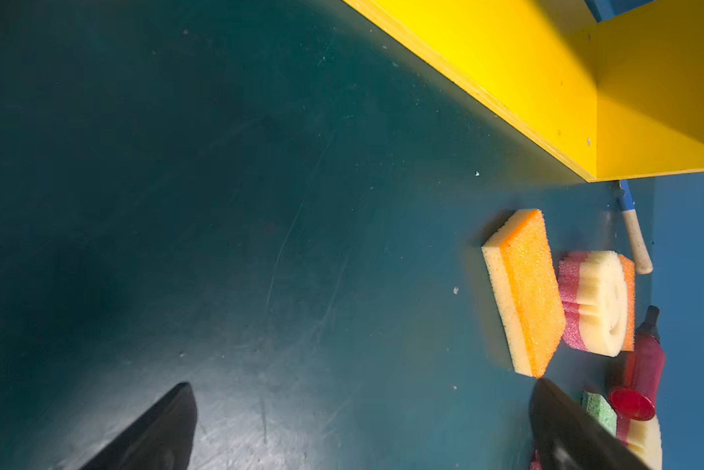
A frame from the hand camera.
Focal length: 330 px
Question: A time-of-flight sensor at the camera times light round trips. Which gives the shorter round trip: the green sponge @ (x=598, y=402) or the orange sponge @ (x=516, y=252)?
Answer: the orange sponge

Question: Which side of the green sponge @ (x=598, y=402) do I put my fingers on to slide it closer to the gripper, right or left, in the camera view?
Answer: right

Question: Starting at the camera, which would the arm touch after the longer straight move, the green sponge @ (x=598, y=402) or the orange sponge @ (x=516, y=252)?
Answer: the green sponge

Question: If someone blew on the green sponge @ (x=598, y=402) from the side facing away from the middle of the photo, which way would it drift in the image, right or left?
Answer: left

